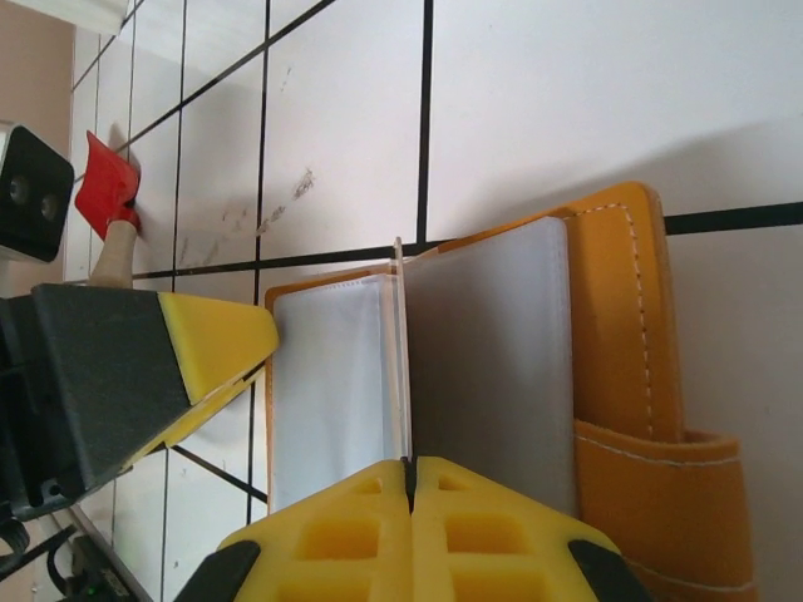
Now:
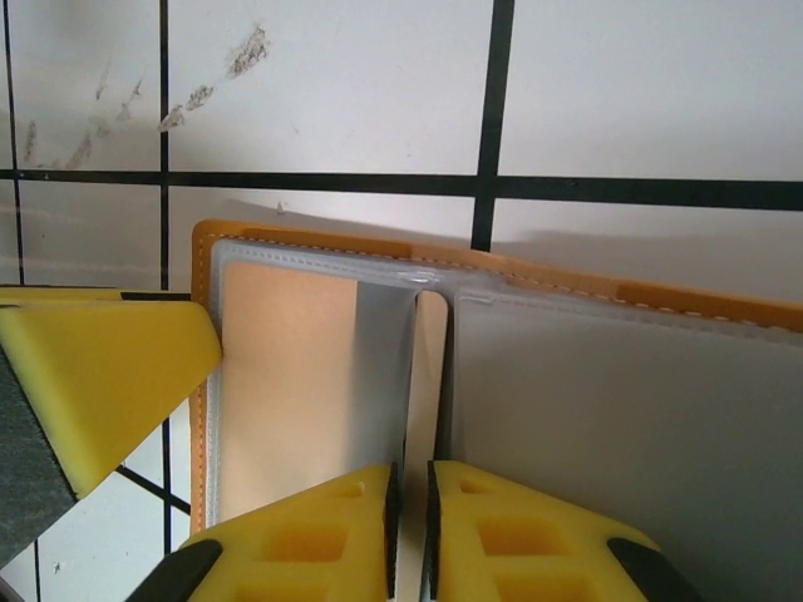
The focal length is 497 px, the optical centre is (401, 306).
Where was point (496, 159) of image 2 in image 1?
[424, 232]
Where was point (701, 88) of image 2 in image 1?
[513, 183]
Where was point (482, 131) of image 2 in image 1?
[417, 217]
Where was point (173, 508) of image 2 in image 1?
[253, 498]
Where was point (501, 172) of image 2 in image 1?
[427, 239]
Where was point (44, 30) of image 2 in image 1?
[197, 182]
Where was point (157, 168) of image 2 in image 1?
[253, 259]
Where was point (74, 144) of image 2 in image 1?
[208, 250]
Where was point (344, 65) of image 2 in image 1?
[350, 188]
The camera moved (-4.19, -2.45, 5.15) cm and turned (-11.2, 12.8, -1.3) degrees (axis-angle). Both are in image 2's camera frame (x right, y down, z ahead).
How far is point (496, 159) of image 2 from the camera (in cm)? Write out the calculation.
Match in image 1: (424, 232)
Lens distortion: small
Without the rotation = (424, 232) rotated by (11.2, -12.8, 1.3) degrees = (313, 125)
Shift in x = 313 - 496 = -183 px
Pixels from centre = 313 - 401 = -88 px
Depth = (focal length × move right - pixels from centre × move ahead) / shift = (497 × (-4.19) - (-88) × 5.15) / (-183) = (-2082.43 - (-453.2)) / (-183) = -1629.23 / (-183) = 8.9 cm
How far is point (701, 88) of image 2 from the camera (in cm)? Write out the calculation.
Match in image 1: (513, 183)
Lens distortion: small
Without the rotation = (513, 183) rotated by (11.2, -12.8, 1.3) degrees = (408, 79)
Shift in x = 408 - 701 = -293 px
Pixels from centre = 408 - 401 = 7 px
Depth = (focal length × move right - pixels from centre × move ahead) / shift = (497 × (-4.19) - 7 × 5.15) / (-293) = (-2082.43 - 36.05) / (-293) = -2118.48 / (-293) = 7.2 cm
